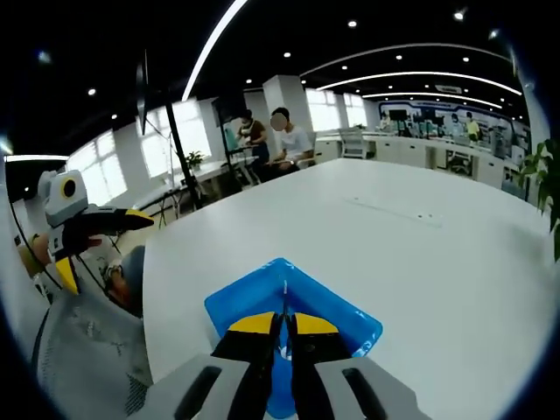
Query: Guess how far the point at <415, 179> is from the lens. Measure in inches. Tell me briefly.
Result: From the lens, the point at <415, 179> is about 22.6 inches away.
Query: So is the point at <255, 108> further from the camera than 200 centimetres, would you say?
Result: Yes
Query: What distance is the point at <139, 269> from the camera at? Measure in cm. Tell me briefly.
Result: The range from the camera to the point at <139, 269> is 72.4 centimetres.
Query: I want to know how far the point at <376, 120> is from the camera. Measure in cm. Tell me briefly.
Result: Measured from the camera, the point at <376, 120> is 599.2 centimetres away.
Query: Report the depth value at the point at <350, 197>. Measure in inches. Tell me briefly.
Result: Looking through the camera, the point at <350, 197> is about 20.7 inches away.
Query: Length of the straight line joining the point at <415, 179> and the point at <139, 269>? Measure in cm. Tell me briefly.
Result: The Euclidean distance from the point at <415, 179> to the point at <139, 269> measures 133.0 centimetres.
